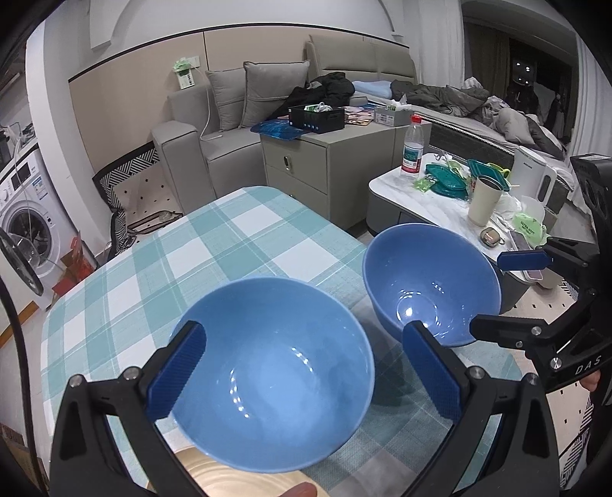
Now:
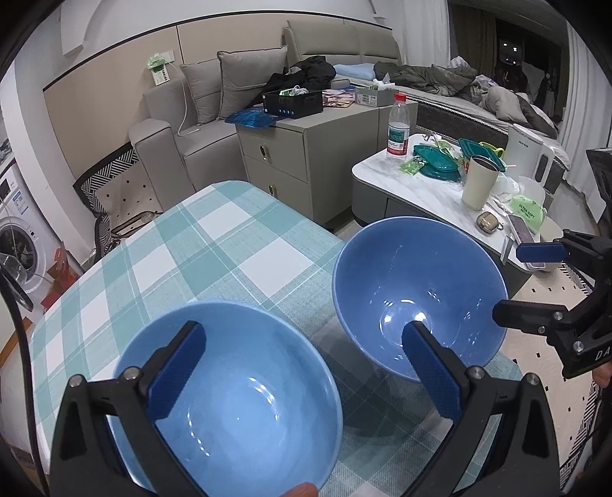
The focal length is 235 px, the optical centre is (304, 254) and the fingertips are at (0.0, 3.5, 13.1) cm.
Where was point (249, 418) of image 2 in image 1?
[285, 385]
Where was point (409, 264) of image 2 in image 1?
[422, 264]
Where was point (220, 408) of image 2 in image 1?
[256, 377]
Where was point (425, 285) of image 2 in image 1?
[435, 283]
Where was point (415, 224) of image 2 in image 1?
[427, 230]
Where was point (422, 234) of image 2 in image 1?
[432, 241]
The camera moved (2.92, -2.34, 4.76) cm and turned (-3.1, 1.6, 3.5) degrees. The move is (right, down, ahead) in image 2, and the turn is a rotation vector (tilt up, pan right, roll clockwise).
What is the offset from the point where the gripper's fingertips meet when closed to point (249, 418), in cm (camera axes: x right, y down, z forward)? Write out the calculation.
In image 1: (285, 385)
Lens distortion: too large to triangulate
Depth by eye ≈ 16.3 cm
Right of the camera ≈ -4.7 cm
Down from the camera ≈ 14.2 cm
From the fingertips = (right, down, depth) - fingertips = (-4.7, 14.2, 16.3) - (0.0, 3.5, 13.1) = (-4.7, 10.7, 3.2) cm
Is that point where the fingertips would close? no
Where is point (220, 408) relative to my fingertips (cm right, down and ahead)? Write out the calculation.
In image 1: (256, 377)
Lens distortion: too large to triangulate
Depth by eye ≈ 16.6 cm
Right of the camera ≈ -7.4 cm
Down from the camera ≈ 13.7 cm
From the fingertips = (right, down, depth) - fingertips = (-7.4, 13.7, 16.6) - (0.0, 3.5, 13.1) = (-7.4, 10.2, 3.5) cm
Is that point where the fingertips would close? no
